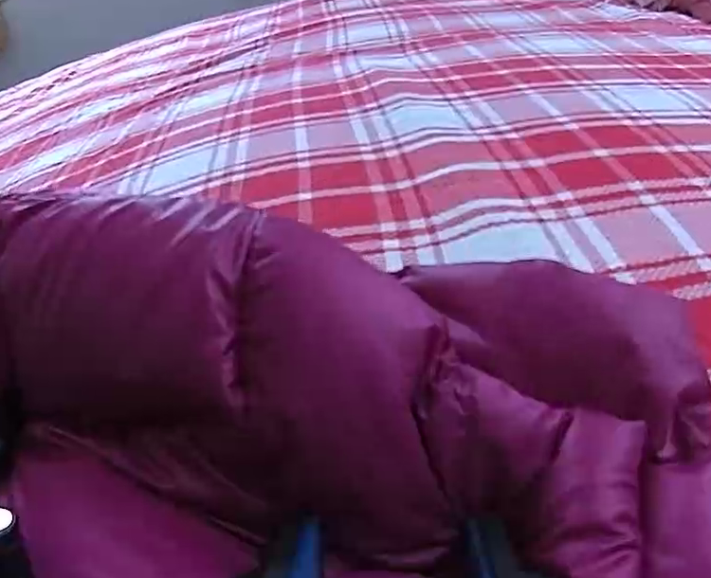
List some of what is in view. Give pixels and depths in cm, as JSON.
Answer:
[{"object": "puffy magenta jacket", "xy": [234, 345], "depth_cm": 12.5}, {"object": "plaid bed", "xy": [594, 155], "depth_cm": 29.7}]

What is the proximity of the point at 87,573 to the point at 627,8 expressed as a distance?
809 mm

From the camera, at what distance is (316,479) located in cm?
11.6

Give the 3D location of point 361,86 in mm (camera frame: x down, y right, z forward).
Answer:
(-164, 4, 450)

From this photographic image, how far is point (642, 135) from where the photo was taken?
31.2 cm

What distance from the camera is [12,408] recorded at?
14.9 centimetres

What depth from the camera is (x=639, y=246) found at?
22.3cm

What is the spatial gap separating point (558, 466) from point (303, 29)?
748mm

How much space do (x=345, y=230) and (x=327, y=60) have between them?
1.139ft

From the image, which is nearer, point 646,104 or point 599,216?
point 599,216

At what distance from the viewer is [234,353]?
0.124 meters

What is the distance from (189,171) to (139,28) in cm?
187.5

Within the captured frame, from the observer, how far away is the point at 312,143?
36.1cm

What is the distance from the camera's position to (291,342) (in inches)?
4.74

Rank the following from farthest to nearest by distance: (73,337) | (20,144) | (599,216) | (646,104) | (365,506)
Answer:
1. (20,144)
2. (646,104)
3. (599,216)
4. (73,337)
5. (365,506)

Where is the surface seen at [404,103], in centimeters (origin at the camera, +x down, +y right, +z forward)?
(-13.3, 3.3, 40.0)

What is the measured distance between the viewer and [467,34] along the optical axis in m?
0.570

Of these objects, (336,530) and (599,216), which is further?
(599,216)
